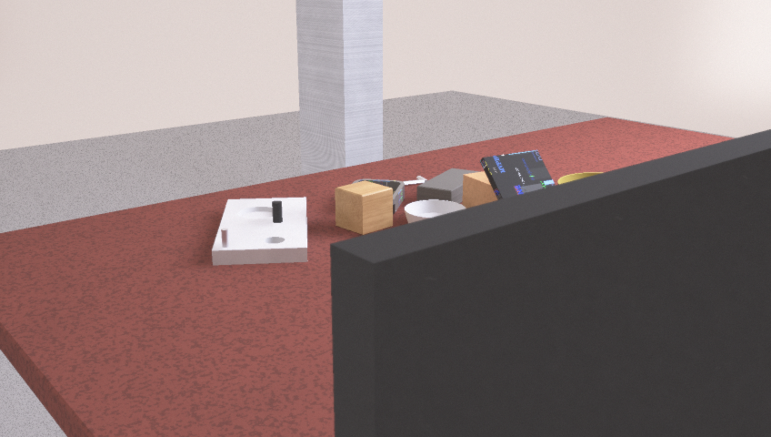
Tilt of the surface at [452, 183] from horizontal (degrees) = 1
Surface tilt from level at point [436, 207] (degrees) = 74
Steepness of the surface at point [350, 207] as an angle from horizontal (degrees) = 90
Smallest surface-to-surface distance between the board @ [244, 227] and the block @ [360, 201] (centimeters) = 3.3
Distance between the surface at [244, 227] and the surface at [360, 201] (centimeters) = 12.9
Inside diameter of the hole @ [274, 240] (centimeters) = 2.2
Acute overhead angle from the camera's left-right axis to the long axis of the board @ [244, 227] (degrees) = 84
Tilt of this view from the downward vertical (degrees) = 72
